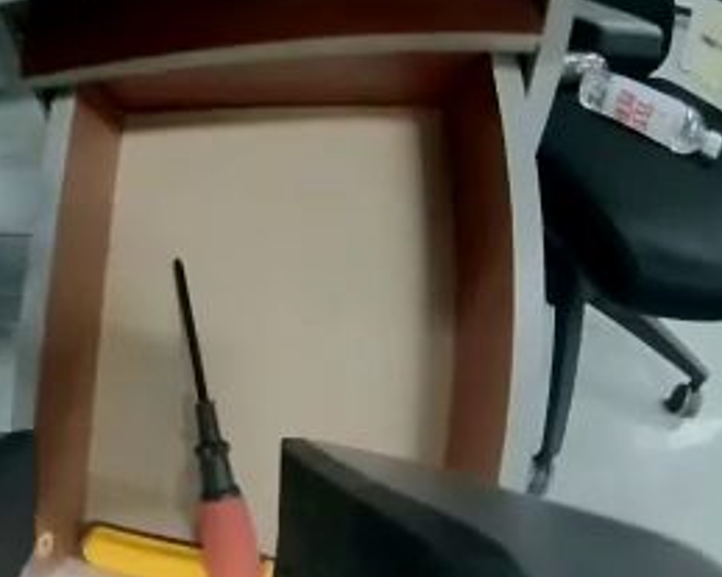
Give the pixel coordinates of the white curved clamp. no white curved clamp in view
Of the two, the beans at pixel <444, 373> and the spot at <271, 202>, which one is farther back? not found
